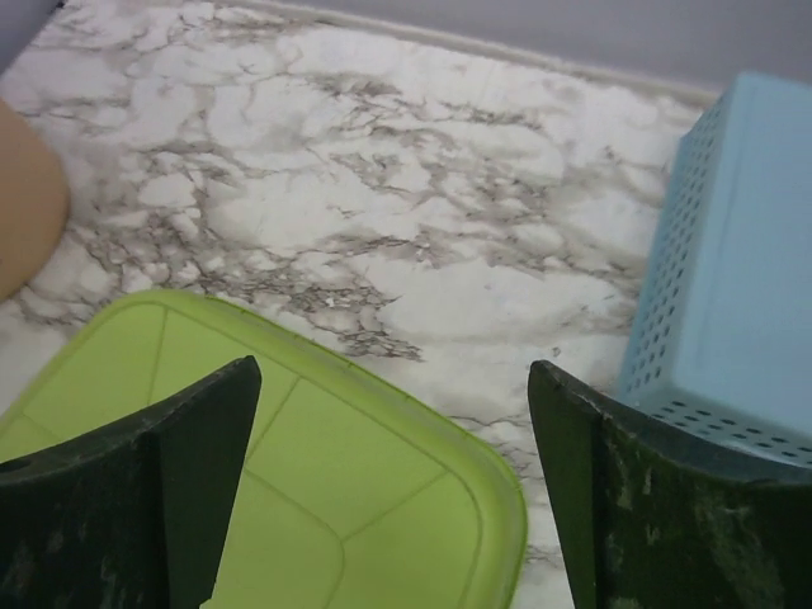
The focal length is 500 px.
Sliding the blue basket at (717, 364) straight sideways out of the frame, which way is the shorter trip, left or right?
right
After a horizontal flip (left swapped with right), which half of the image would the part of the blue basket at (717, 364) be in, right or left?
left
